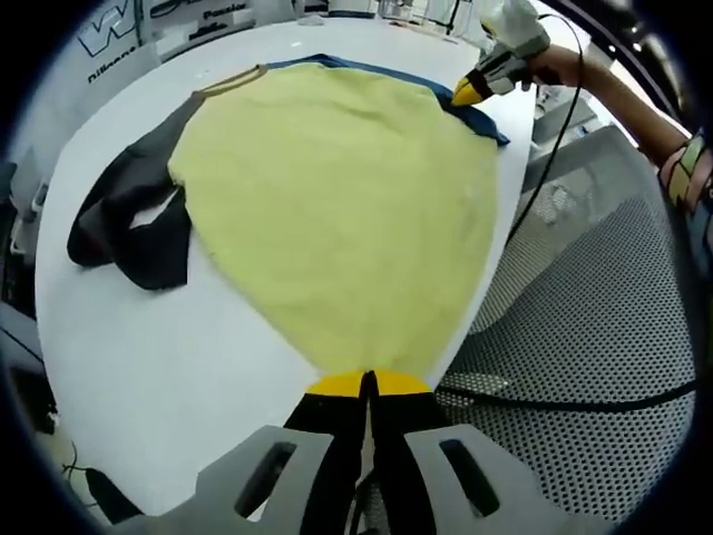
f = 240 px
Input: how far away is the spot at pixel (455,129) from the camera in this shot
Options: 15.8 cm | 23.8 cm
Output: 23.8 cm
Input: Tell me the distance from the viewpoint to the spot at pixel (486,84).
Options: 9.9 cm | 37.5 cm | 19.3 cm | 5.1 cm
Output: 19.3 cm
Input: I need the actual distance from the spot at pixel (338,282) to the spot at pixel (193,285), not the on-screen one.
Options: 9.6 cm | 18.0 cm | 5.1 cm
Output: 9.6 cm
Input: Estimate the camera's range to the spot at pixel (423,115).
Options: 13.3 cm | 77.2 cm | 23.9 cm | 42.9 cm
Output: 23.9 cm
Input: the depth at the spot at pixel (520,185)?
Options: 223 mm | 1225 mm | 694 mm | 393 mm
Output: 223 mm
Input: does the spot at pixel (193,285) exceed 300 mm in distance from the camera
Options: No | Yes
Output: No
